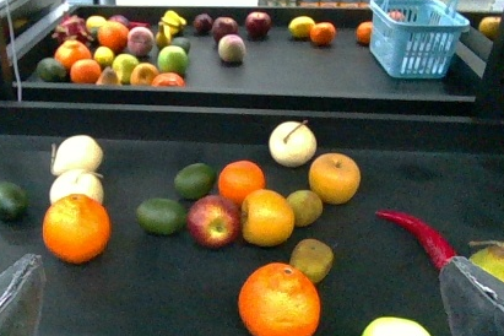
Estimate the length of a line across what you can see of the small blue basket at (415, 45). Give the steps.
Real size ≈ 28.7 cm
Edge pixels: (373, 26), (469, 26)
Size in the image = 469 − 373 = 96 px
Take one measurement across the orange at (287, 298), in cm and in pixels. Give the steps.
Real size ≈ 9.3 cm
Edge pixels: (252, 334), (307, 278)
Size in the image = √((307 − 252)² + (334 − 278)²) = 78 px
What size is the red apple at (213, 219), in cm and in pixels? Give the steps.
Real size ≈ 7.9 cm
Edge pixels: (213, 195), (213, 248)
Size in the image = 248 − 195 = 53 px
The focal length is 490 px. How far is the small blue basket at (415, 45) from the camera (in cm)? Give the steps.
Depth = focal length × real size ÷ size in the image = 490 × 28.7 ÷ 96 = 146.5 cm
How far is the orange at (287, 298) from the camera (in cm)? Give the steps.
Depth = focal length × real size ÷ size in the image = 490 × 9.3 ÷ 78 = 58.4 cm
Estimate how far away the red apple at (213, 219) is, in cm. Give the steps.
Depth = focal length × real size ÷ size in the image = 490 × 7.9 ÷ 53 = 73.0 cm
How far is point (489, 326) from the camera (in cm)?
8.5
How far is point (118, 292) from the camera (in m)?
0.67
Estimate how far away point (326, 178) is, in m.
0.84
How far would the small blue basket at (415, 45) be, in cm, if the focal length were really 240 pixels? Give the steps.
Depth = focal length × real size ÷ size in the image = 240 × 28.7 ÷ 96 = 71.8 cm
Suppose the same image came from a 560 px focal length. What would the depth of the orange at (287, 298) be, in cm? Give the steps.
Depth = focal length × real size ÷ size in the image = 560 × 9.3 ÷ 78 = 66.8 cm
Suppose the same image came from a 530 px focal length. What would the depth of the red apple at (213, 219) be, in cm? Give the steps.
Depth = focal length × real size ÷ size in the image = 530 × 7.9 ÷ 53 = 79.0 cm
